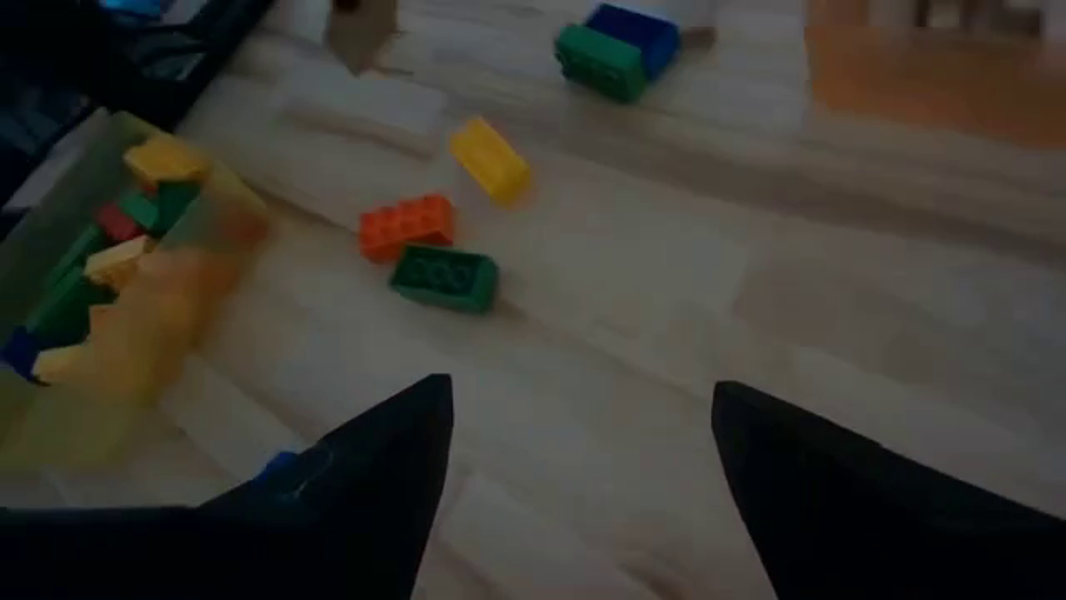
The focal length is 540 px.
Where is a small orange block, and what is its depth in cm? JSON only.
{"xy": [417, 222], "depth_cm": 36.3}
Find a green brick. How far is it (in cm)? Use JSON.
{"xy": [57, 322], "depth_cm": 44.4}
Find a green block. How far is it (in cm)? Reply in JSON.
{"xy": [445, 277], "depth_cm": 33.4}
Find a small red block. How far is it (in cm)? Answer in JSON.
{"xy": [117, 224], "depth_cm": 46.3}
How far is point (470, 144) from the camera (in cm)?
37.5
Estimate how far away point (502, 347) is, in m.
0.328
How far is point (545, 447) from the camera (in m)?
0.295
